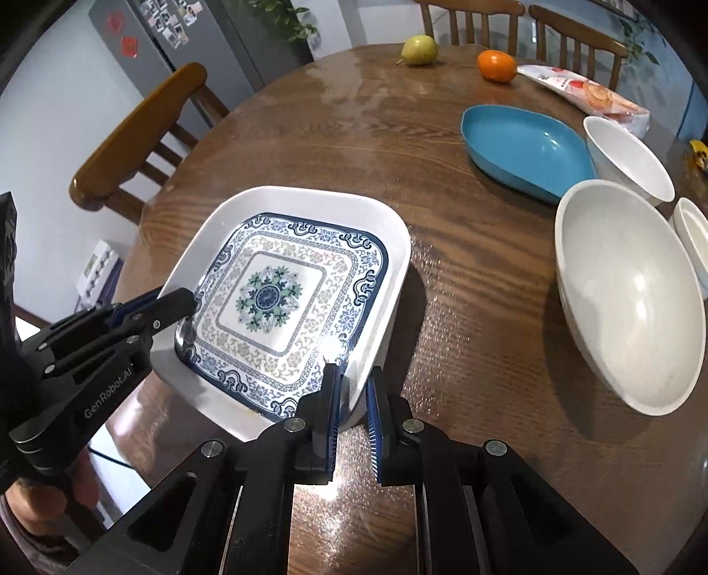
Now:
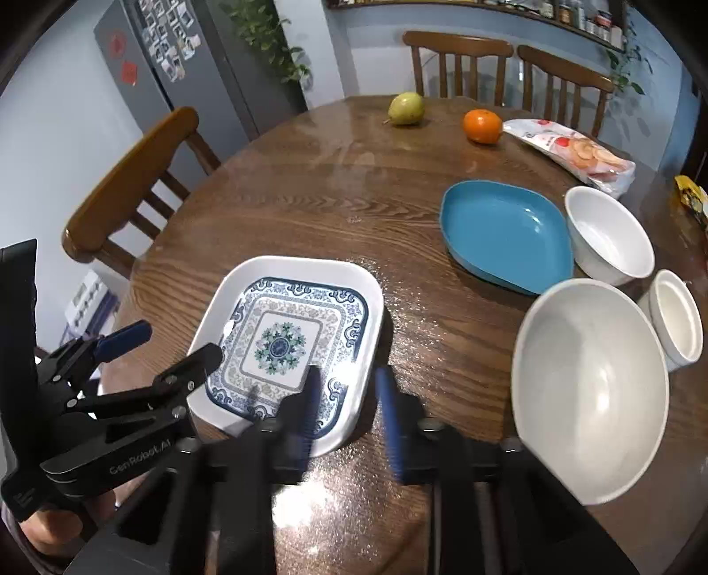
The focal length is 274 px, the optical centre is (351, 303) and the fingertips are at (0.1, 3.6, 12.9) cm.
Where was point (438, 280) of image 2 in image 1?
[463, 187]
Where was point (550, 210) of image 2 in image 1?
[569, 135]
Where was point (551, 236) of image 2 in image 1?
[573, 158]
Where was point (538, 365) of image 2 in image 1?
[574, 268]
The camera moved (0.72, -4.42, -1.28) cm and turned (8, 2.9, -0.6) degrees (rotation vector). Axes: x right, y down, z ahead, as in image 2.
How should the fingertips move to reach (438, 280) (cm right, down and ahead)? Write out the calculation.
Same point in image 1: (463, 187)
Lens distortion: too large to triangulate
Estimated depth ~ 21.8 cm
Right of the camera ~ 7.2 cm
Down from the camera ~ -1.9 cm
From the fingertips = (right, down, depth) - fingertips = (7.2, -1.9, 21.8) - (0.1, 3.6, 12.9) = (7.1, -5.5, 8.9) cm
If I closed now, would that point be between the fingertips? no
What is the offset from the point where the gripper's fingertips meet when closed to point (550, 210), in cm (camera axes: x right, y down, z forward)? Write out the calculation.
Same point in image 1: (569, 135)
Lens distortion: too large to triangulate
Estimated depth ~ 20.5 cm
Right of the camera ~ 19.6 cm
Down from the camera ~ -9.1 cm
From the fingertips = (right, down, depth) - fingertips = (19.6, -9.1, 20.5) - (0.1, 3.6, 12.9) = (19.5, -12.7, 7.6) cm
If I closed now, would that point be between the fingertips? no
